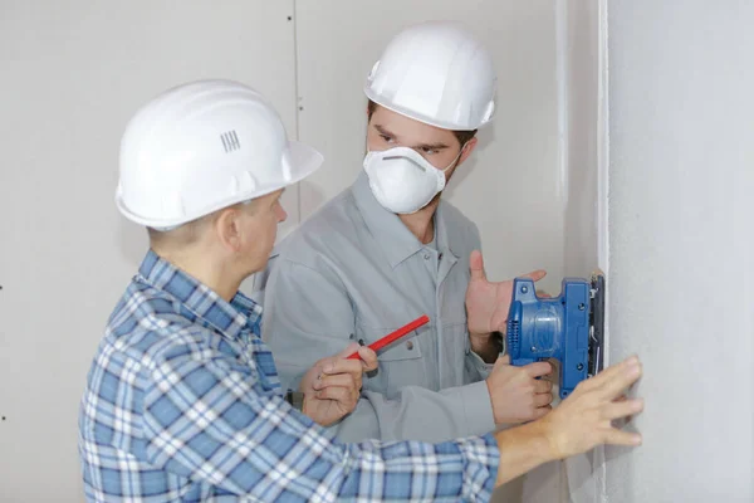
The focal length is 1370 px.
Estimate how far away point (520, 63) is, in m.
2.784
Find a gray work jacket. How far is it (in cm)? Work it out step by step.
Position in the image: (373, 303)
Endpoints: (313, 215), (464, 434)
Size in the image = √((464 - 313)² + (434 - 215)²) = 266 px
Actual size ≈ 44.7 cm
Distance from the camera = focal length · actual size / size in the image = 1370 · 44.7 / 266 = 230.2 cm
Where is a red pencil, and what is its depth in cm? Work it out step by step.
Position in the image: (395, 335)
Endpoints: (348, 359), (429, 317)
Size in the image = √((429 - 348)² + (359 - 317)²) = 91 px
Actual size ≈ 14.3 cm
Distance from the camera = focal length · actual size / size in the image = 1370 · 14.3 / 91 = 215.3 cm
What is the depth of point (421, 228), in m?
2.402
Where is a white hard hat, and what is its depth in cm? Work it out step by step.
Position in the image: (204, 154)
Endpoints: (121, 174), (312, 149)
Size in the image = √((312 - 121)² + (174 - 149)²) = 193 px
Actual size ≈ 26.0 cm
Distance from the camera = focal length · actual size / size in the image = 1370 · 26.0 / 193 = 184.6 cm
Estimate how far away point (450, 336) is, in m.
2.381
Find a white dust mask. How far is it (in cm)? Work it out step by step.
Position in the image: (404, 179)
Endpoints: (365, 170), (444, 186)
Size in the image = √((444 - 365)² + (186 - 170)²) = 81 px
Actual size ≈ 13.3 cm
Distance from the camera = focal length · actual size / size in the image = 1370 · 13.3 / 81 = 225.0 cm
